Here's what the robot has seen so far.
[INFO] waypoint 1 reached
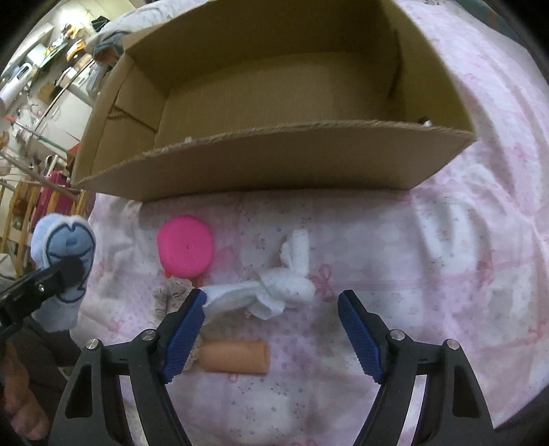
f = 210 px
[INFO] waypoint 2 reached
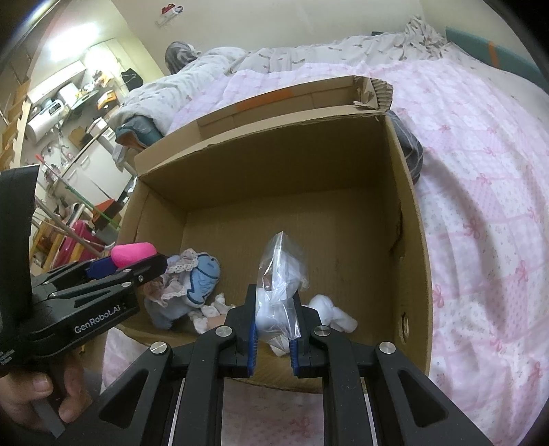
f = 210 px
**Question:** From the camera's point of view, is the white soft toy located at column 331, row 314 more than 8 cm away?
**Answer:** Yes.

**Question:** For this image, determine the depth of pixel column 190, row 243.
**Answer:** ~28.6 cm.

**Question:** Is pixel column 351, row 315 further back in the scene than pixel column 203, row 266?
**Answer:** No.

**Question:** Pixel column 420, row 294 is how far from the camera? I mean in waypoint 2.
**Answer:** ~9.4 cm.

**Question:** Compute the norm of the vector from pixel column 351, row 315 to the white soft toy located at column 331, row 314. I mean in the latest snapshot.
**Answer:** ~2.7 cm.

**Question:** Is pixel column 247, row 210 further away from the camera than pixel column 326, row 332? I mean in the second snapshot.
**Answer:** Yes.

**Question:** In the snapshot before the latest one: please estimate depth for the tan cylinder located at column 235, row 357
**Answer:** ~12.4 cm.

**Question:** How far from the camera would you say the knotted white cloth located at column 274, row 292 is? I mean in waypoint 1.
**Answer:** ~11.5 cm.

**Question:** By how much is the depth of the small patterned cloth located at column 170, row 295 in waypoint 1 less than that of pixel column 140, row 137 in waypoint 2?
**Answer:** 27.6 cm.

